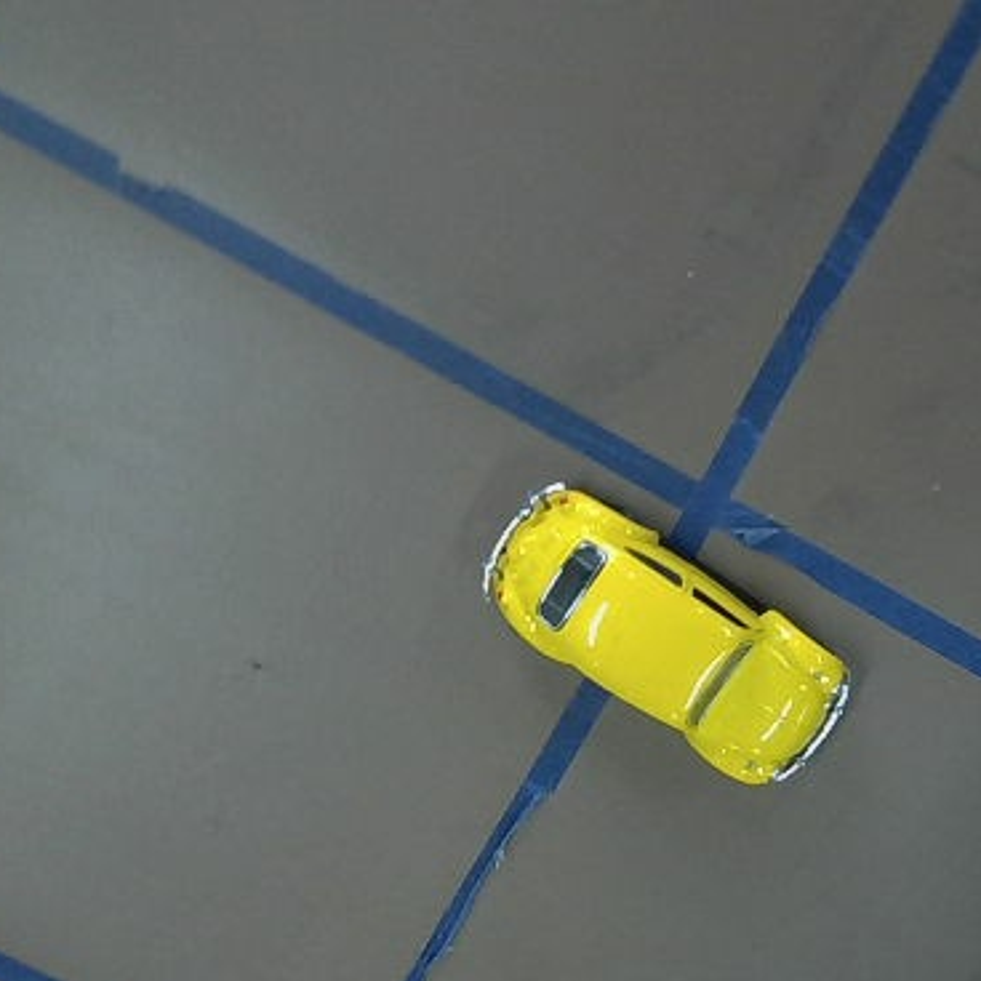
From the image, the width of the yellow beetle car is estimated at four centimetres.
